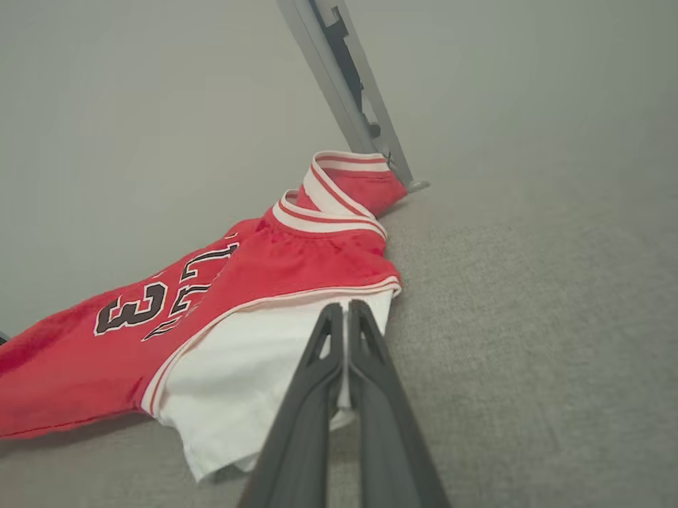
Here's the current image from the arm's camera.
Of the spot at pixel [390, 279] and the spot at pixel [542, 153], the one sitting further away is the spot at pixel [542, 153].
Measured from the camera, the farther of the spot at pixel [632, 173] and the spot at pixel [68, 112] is the spot at pixel [68, 112].
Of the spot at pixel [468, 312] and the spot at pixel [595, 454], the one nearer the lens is the spot at pixel [595, 454].
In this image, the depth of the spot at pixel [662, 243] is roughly 5.3 in.
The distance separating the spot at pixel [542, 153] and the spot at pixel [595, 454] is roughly 7.8 in.
